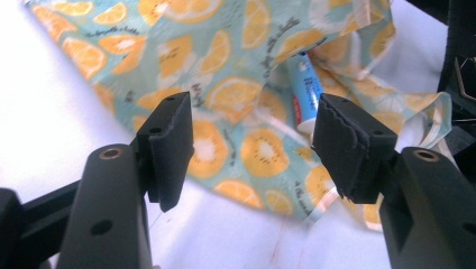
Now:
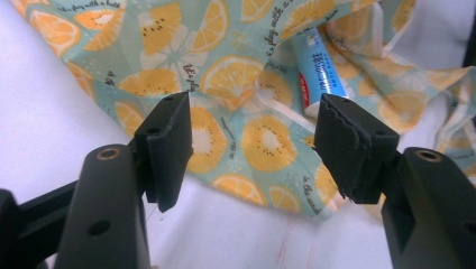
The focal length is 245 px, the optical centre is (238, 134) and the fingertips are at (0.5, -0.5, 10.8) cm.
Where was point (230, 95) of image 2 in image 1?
[232, 110]
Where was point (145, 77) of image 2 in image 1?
[159, 95]
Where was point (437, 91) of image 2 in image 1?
[413, 112]
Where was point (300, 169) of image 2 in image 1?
[292, 176]
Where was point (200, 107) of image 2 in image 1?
[205, 120]
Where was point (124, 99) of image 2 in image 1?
[140, 113]
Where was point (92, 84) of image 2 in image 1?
[114, 101]
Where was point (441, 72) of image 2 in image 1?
[417, 96]
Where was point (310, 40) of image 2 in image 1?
[302, 66]
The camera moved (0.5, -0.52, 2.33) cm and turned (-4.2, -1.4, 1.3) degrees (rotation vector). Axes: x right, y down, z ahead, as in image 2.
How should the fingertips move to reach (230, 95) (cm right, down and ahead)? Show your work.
In image 1: (232, 110)
Lens distortion: small
Corrected for the turn = (232, 110) rotated by (4.2, 1.4, -1.3) degrees = (237, 92)
Shift in x = 237 - 230 = 7 px, too small to triangulate
Depth ≈ 18.7 cm
Right of the camera = (x - centre x) × depth / focal length = (230 - 238) × 18.7 / 245 = -0.6 cm
Down from the camera = (y - centre y) × depth / focal length = (95 - 134) × 18.7 / 245 = -3.0 cm
From the fingertips = (right, down, depth) - fingertips = (-0.6, -3.0, 18.7) - (0.5, -0.5, 10.8) = (-1.1, -2.5, 7.9) cm
Between the fingers? no
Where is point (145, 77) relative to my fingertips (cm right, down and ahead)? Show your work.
In image 1: (159, 95)
Lens distortion: small
Corrected for the turn = (159, 95) rotated by (4.2, 1.4, -1.3) degrees = (163, 78)
Shift in x = 163 - 145 = 18 px
Pixels from centre = 163 - 238 = -75 px
Depth = (focal length × move right - pixels from centre × move ahead) / shift = (245 × 0.5 - (-75) × 2.33) / 18 = (122.5 - (-174.75)) / 18 = 297.25 / 18 = 16.5 cm
Right of the camera = (x - centre x) × depth / focal length = (145 - 238) × 16.5 / 245 = -6.3 cm
Down from the camera = (y - centre y) × depth / focal length = (77 - 134) × 16.5 / 245 = -3.8 cm
From the fingertips = (right, down, depth) - fingertips = (-6.3, -3.8, 16.5) - (0.5, -0.5, 10.8) = (-6.8, -3.3, 5.7) cm
Between the fingers? no
